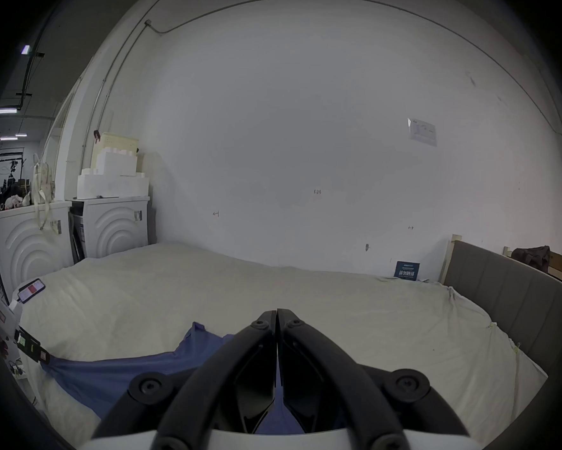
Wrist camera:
The Euclidean distance from the surface at (167, 153) to the surface at (253, 245) measures 1048 millimeters.
The surface at (308, 109) is at a depth of 975 millimeters.
The depth offset of the surface at (167, 153) relative to the surface at (362, 301) is 558 millimeters.
The z-distance from the camera to the surface at (253, 245) is 1134 millimeters.
The surface at (163, 189) and the surface at (212, 150) are 538 millimeters apart.
The depth at the surface at (212, 150) is 1133 millimeters.
The range from the camera to the surface at (163, 189) is 1260 millimeters.
